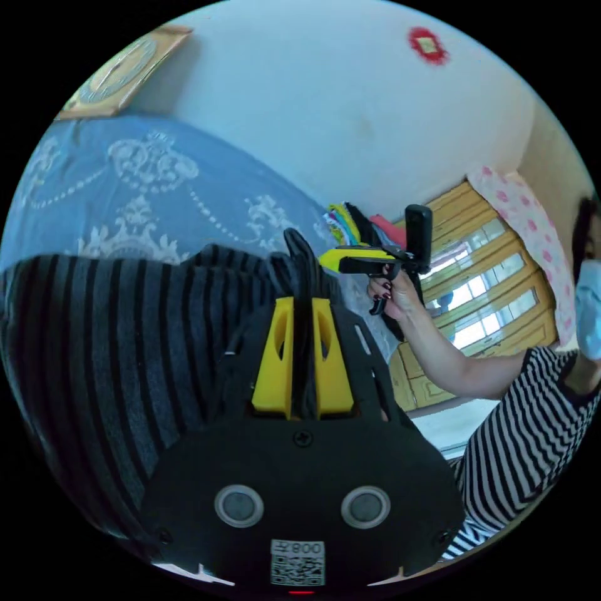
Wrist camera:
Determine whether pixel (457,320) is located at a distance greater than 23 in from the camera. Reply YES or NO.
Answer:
YES
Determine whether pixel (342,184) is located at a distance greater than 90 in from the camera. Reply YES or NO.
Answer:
NO
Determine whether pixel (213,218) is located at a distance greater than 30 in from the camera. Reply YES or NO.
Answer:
NO
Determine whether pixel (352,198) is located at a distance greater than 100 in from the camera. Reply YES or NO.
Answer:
NO
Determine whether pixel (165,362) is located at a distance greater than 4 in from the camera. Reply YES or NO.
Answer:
YES
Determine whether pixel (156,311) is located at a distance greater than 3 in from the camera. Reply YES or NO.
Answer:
YES
